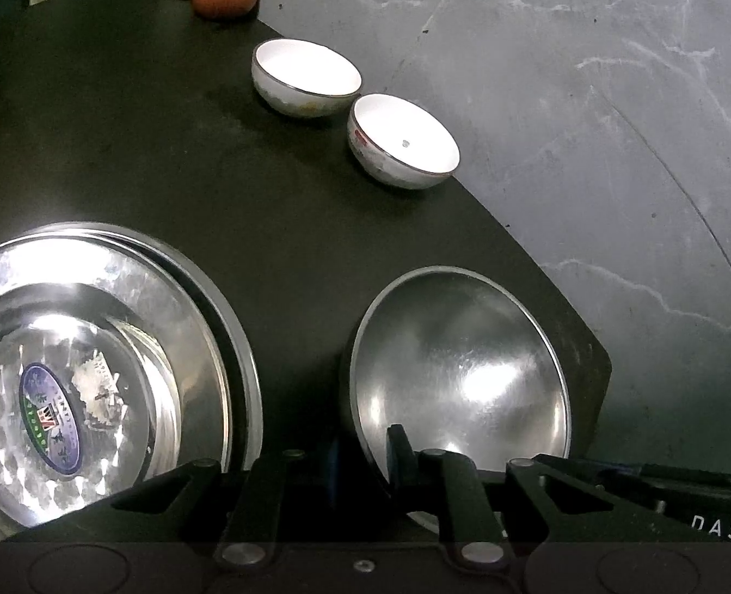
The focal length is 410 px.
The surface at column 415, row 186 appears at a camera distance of 27 centimetres.
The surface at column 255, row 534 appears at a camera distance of 6 centimetres.
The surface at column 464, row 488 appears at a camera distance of 8 centimetres.
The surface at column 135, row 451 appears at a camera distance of 14 centimetres.
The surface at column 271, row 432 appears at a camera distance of 18 centimetres.
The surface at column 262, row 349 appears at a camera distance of 19 centimetres.
